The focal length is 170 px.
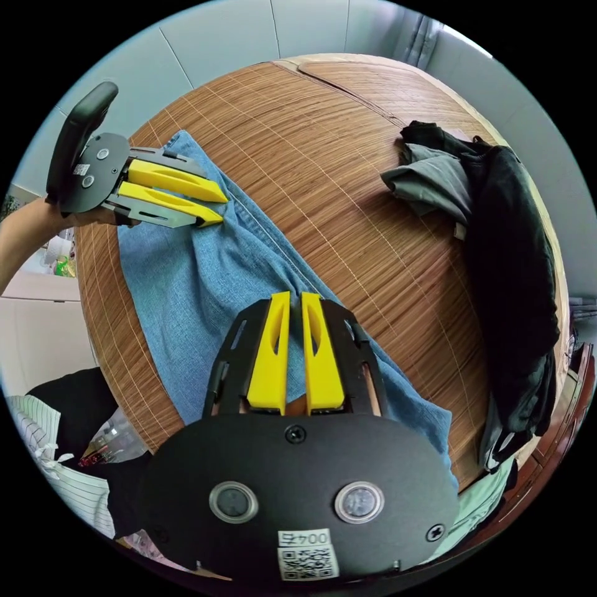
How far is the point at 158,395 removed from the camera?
0.754 ft

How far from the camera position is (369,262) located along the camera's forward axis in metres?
0.22

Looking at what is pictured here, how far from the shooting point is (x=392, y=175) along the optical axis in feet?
0.59

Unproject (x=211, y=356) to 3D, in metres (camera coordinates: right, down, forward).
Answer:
(-0.121, 0.074, 0.212)

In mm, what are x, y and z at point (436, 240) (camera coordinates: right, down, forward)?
(221, -100, 217)

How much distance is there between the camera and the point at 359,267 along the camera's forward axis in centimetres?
22.4

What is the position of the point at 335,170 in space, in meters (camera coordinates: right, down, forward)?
(0.057, -0.210, 0.225)

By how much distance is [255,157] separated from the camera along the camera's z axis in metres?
0.23

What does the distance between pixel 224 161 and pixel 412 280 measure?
37.0cm

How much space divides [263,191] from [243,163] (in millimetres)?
79

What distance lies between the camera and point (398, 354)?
21.9 centimetres

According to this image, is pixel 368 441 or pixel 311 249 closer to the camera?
pixel 368 441

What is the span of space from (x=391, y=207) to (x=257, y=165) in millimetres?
227

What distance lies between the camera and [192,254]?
0.22 metres

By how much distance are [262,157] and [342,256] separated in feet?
0.72

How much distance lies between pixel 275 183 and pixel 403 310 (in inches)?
10.59

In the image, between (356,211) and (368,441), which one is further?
(356,211)

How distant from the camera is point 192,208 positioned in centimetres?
16.8

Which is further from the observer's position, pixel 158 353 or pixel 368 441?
pixel 158 353

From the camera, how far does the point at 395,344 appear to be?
220 mm

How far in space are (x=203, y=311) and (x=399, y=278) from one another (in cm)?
27.6
